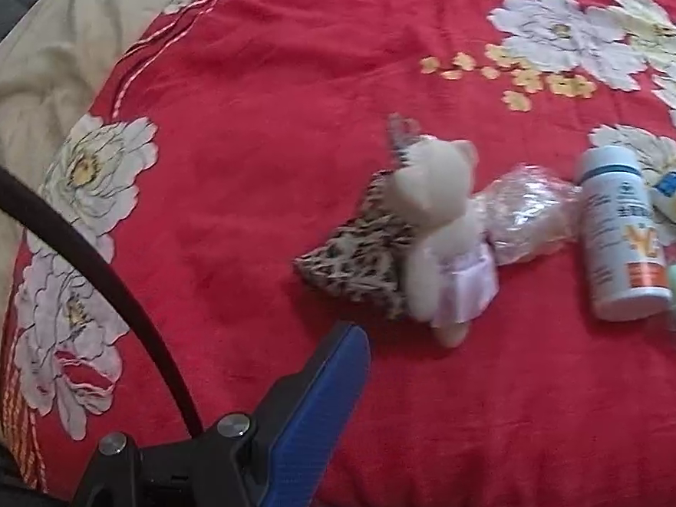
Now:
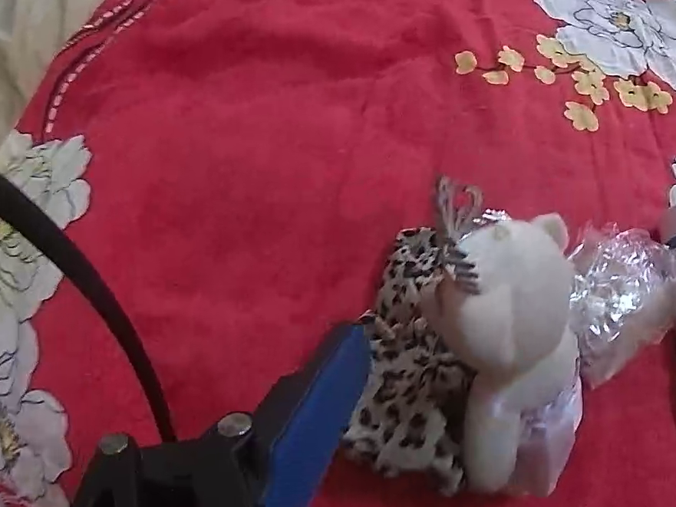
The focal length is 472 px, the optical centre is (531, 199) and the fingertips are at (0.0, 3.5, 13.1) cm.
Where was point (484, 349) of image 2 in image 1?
[408, 198]
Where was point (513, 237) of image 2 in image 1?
[432, 144]
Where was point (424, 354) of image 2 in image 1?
[386, 235]
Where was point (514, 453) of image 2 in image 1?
[438, 292]
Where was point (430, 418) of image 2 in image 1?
[382, 257]
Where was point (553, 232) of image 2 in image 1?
[462, 148]
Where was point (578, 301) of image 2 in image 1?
[488, 205]
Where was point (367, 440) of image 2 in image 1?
[342, 277]
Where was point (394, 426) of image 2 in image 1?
[360, 268]
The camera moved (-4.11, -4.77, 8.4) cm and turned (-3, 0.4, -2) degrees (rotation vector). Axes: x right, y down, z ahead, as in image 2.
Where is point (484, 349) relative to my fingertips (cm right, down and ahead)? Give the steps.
Same point in image 1: (408, 198)
Lens distortion: small
Without the rotation = (408, 198) rotated by (3, -0.4, 2) degrees = (405, 169)
Shift in y = 169 − 349 = -180 px
Pixels from centre = 169 − 199 = -30 px
Depth = (focal length × move down − pixels from centre × move ahead) ÷ shift = (472 × (-4.77) − (-30) × 8.4) ÷ (-180) = (-2251.44 − (-252)) ÷ (-180) = -1999.44 ÷ (-180) = 11.1 cm
Right of the camera ≈ -1.1 cm
Down from the camera ≈ 3.7 cm
From the fingertips = (right, down, depth) − fingertips = (-1.1, 3.7, 11.1) − (0.0, 3.5, 13.1) = (-1.1, 0.2, -2.0) cm
Between the fingers? yes
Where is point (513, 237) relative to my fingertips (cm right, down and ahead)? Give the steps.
Same point in image 1: (432, 144)
Lens distortion: small
Without the rotation = (432, 144) rotated by (3, -0.4, 2) degrees = (430, 115)
Shift in y = 115 − 237 = -122 px
Pixels from centre = 115 − 199 = -84 px
Depth = (focal length × move down − pixels from centre × move ahead) ÷ shift = (472 × (-4.77) − (-84) × 8.4) ÷ (-122) = (-2251.44 − (-705.6)) ÷ (-122) = -1545.84 ÷ (-122) = 12.7 cm
Right of the camera = (x − centre x) × depth ÷ focal length = (513 − 531) × 12.7 ÷ 472 = -0.5 cm
Down from the camera = (y − centre y) × depth ÷ focal length = (237 − 199) × 12.7 ÷ 472 = 1.0 cm
From the fingertips = (right, down, depth) − fingertips = (-0.5, 1.0, 12.7) − (0.0, 3.5, 13.1) = (-0.5, -2.5, -0.4) cm
Between the fingers? no
